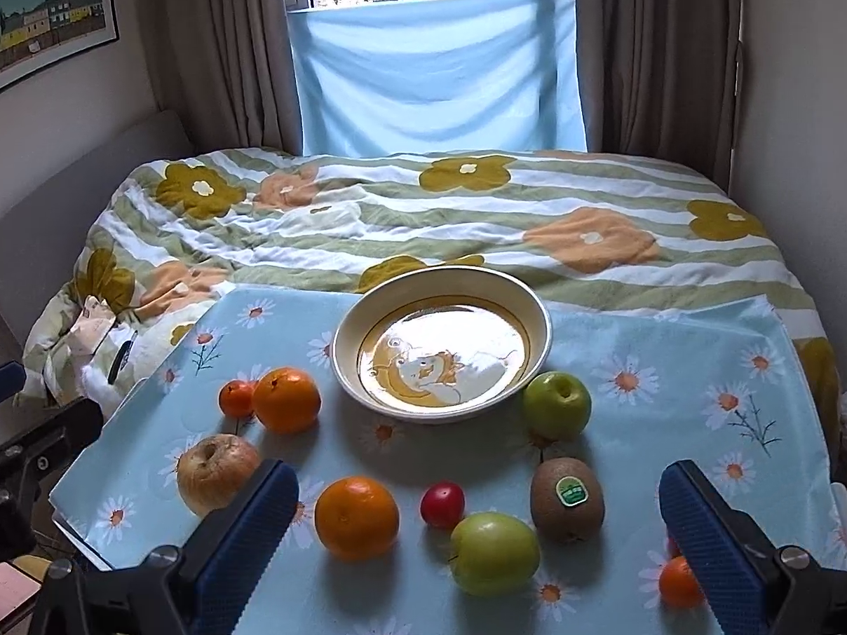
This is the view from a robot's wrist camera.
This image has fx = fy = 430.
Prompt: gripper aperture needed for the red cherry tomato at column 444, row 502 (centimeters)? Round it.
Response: about 3 centimeters

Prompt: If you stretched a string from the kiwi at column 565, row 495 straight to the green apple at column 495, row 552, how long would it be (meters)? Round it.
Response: about 0.06 meters

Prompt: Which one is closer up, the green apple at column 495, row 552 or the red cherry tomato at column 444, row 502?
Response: the green apple

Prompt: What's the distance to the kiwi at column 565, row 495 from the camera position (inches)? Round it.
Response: about 10 inches

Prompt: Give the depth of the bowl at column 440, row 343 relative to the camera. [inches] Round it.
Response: about 16 inches

